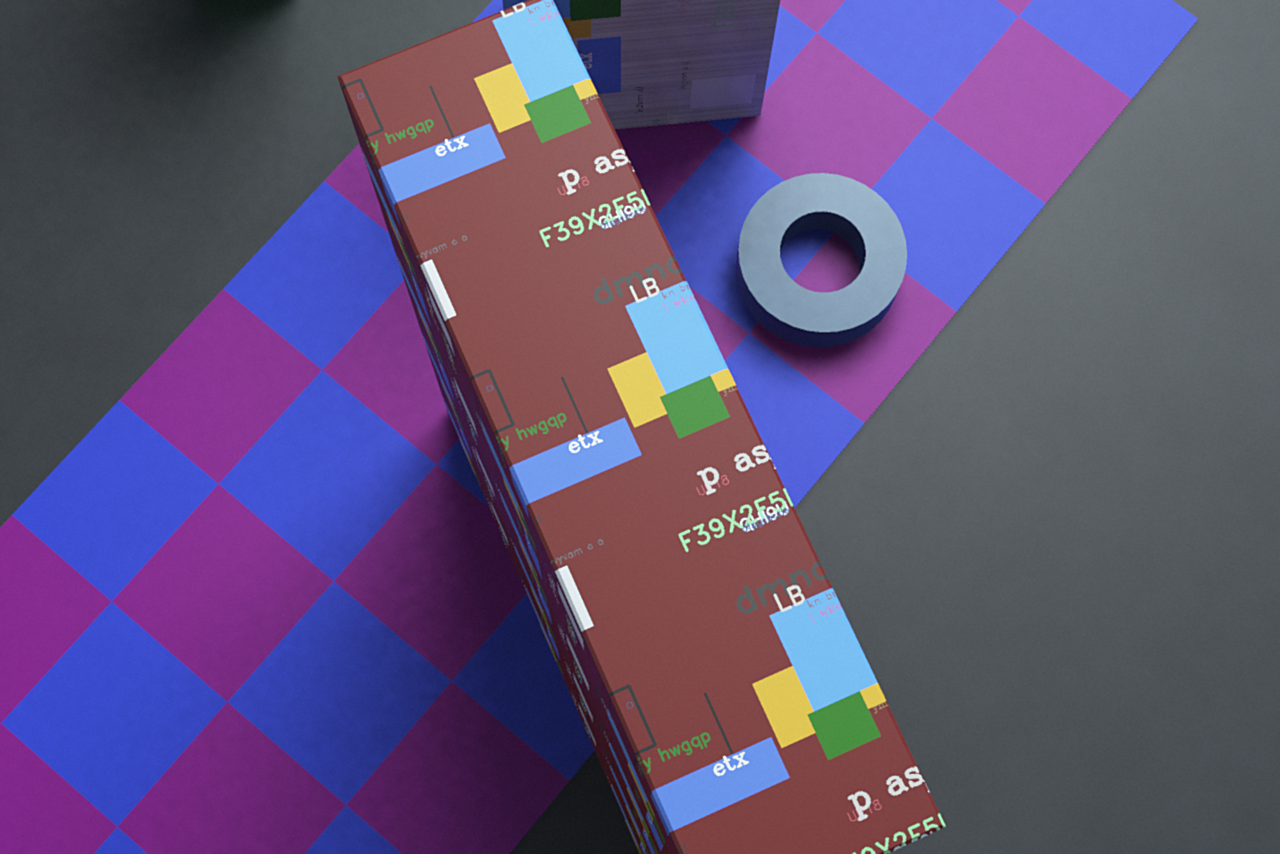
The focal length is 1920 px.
**Question:** Of point (793, 224) and point (417, 119), which lies nearer to the camera? Answer in a sentence.
**Answer:** For point (793, 224) versus point (417, 119), closer to the camera is point (417, 119).

**Question:** Which one is closer up, point (89, 851) or point (715, 796)? Answer in a sentence.
**Answer:** Of point (715, 796) and point (89, 851), the one nearer the lens is point (715, 796).

**Question:** i need the depth for point (412, 48)
Answer in a sentence.
**Answer:** The camera sees point (412, 48) at a depth of 43.7 centimetres.

